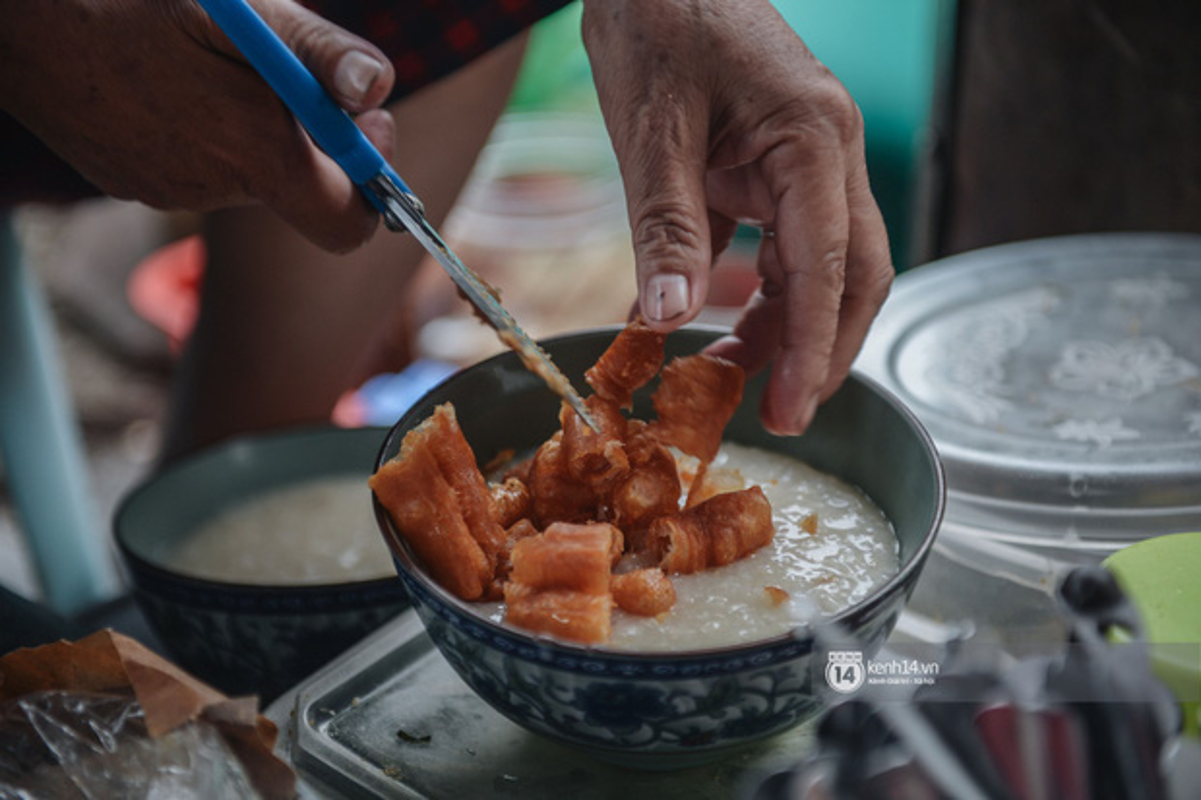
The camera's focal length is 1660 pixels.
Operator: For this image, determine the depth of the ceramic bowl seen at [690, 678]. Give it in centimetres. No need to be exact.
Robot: ~43 cm
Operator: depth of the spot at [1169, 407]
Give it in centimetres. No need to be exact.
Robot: ~63 cm
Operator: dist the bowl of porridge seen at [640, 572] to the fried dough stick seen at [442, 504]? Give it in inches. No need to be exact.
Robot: ~2 in
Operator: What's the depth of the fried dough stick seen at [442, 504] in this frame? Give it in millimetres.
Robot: ~474 mm
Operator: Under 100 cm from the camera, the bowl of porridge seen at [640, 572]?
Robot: yes
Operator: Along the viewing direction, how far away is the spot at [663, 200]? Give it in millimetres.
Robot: ~504 mm
